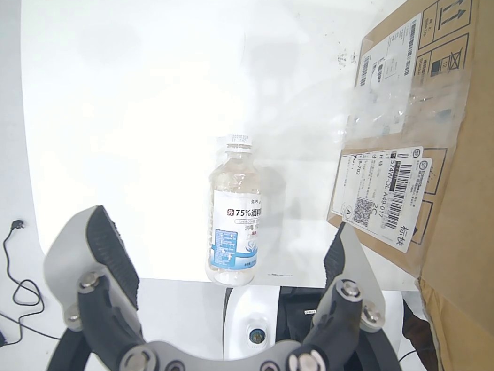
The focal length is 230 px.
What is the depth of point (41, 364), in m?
1.089
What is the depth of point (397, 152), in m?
0.186
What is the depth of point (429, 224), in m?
0.146
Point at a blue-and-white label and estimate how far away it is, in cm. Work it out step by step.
Pixel: (235, 212)
Endpoints: (233, 269), (238, 193)
Size in the image = √((238 - 233)² + (269 - 193)²) = 76 px
Real size ≈ 8.8 cm
Depth = focal length · real size / size in the image = 230 · 8.8 / 76 = 26.6 cm
